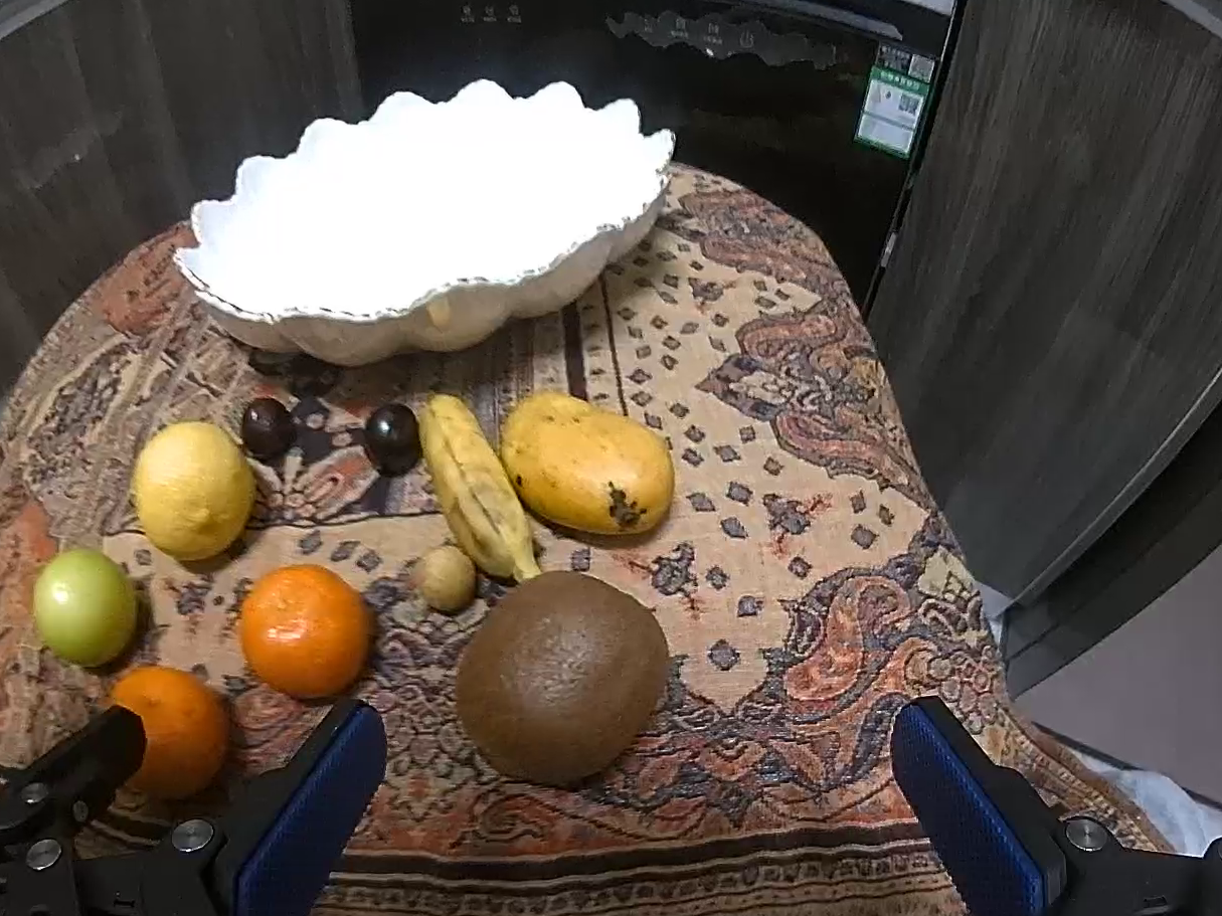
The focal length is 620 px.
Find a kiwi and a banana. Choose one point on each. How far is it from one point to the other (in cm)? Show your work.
Kiwi: pixel (564, 671), depth ≈ 16.0 cm
Banana: pixel (475, 494), depth ≈ 21.4 cm
Difference in the image plane ≈ 6.2 cm
Depth difference = 21.4 - 16.0 = 5.4 cm
Total distance = √(difference in the image plane² + depth difference²) = √(6.2² + 5.4²) = 8.2 cm
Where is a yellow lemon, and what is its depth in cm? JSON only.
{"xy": [189, 480], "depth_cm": 19.1}
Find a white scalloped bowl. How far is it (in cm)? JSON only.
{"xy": [418, 225], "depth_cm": 36.1}
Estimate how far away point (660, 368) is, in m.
0.293
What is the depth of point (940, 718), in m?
0.096
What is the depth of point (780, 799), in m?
0.181
